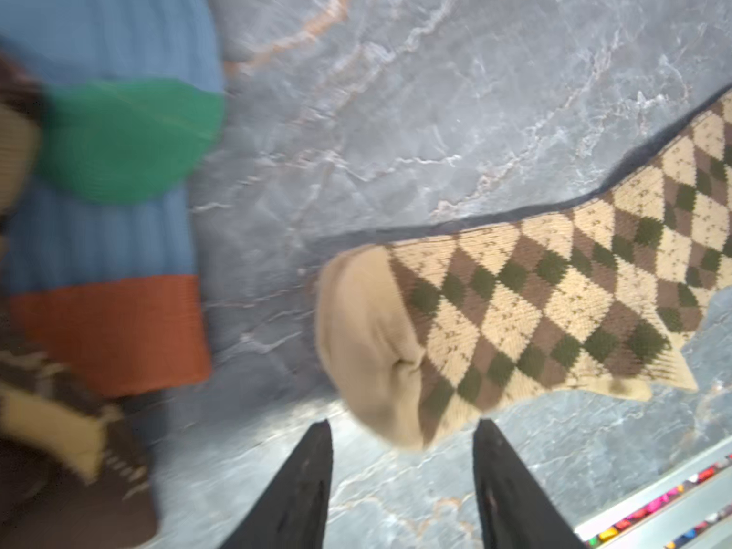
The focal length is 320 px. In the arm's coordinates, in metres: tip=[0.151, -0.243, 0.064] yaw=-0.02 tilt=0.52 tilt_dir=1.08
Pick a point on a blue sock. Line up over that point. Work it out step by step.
Blue sock: pixel (108, 185)
Spot straight below the gripper: (372, 387)
Error right in the image ~ -0.094 m
Error up in the image ~ 0.075 m
Image right, in the arm's axes = (cos(yaw), sin(yaw)) = (cos(-0.02), sin(-0.02)) = (1.000, -0.020)
Image up, in the arm's axes = (-sin(yaw), cos(yaw)) = (0.020, 1.000)
Move = error right * image right + error up * image up = -0.094 * (1.000, -0.020) + 0.075 * (0.020, 1.000) = (-0.092, 0.077) m
New position = tip + move = (0.151, -0.243) + (-0.092, 0.077) = (0.059, -0.166) m
Distance to move = sqrt((-0.092)**2 + 0.077**2) = 0.120 m
Lined up before the move (within 0.02 m)? 0.120 >= 0.02, so no
